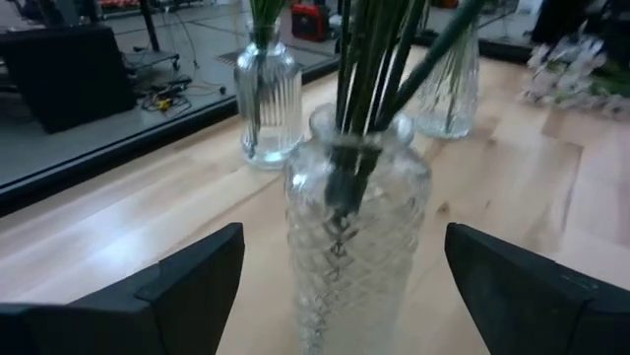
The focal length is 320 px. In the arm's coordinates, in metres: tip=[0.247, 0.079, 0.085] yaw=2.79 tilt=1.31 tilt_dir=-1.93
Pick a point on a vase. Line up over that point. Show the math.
Vase: pixel (268, 74)
Spot straight below the gripper: below the image
Offset right in the image ≈ -0.054 m
Offset up in the image ≈ 0.199 m
Image right, in the arm's axes = (cos(yaw), sin(yaw)) = (cos(2.79), sin(2.79)) = (-0.939, 0.344)
Image up, in the arm's axes = (-sin(yaw), cos(yaw)) = (-0.344, -0.939)
Move = offset right × image right + offset up × image up = -0.054 × (-0.939, 0.344) + 0.199 × (-0.344, -0.939) = (-0.018, -0.205) m
Target = tip + move = (0.247, 0.079) + (-0.018, -0.205) = (0.229, -0.126) m
Distance to move = √((-0.018)² + (-0.205)²) = 0.206 m
Lined up to begin with (within 0.02 m)? 0.206 ≥ 0.02, so no
